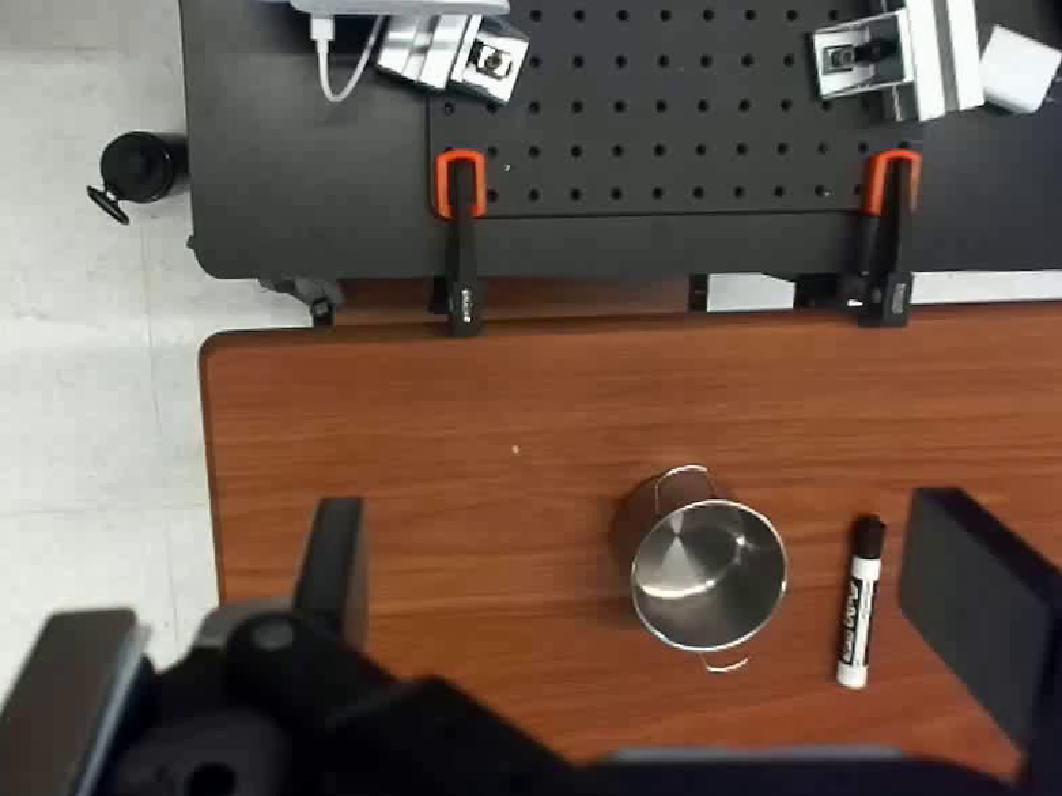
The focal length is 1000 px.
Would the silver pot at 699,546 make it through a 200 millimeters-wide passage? Yep.
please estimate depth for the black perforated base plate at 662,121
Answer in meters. 0.607 meters.
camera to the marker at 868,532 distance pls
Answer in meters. 0.683 meters.
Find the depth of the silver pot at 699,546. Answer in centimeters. 66.6 centimeters.
